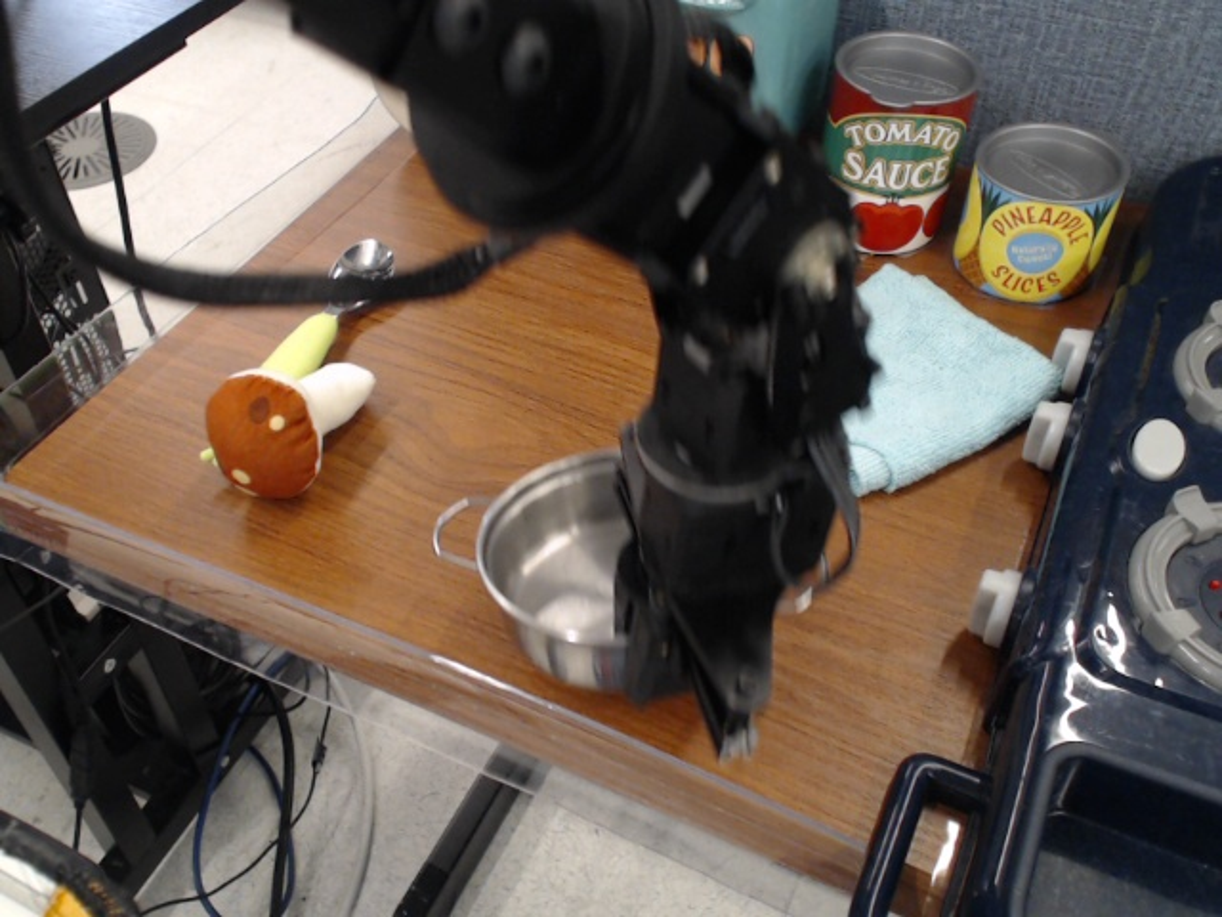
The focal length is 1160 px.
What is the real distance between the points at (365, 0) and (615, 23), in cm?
3.9
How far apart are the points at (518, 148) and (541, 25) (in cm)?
1.7
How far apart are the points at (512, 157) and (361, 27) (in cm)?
3.4
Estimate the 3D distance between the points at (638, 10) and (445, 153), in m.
0.04
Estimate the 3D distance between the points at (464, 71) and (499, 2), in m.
0.01
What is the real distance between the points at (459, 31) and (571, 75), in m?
0.02
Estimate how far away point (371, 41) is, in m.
0.15
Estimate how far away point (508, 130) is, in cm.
16.4
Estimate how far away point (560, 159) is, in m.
0.17
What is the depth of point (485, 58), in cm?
15.5
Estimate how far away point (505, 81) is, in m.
0.16
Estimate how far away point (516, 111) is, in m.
0.16
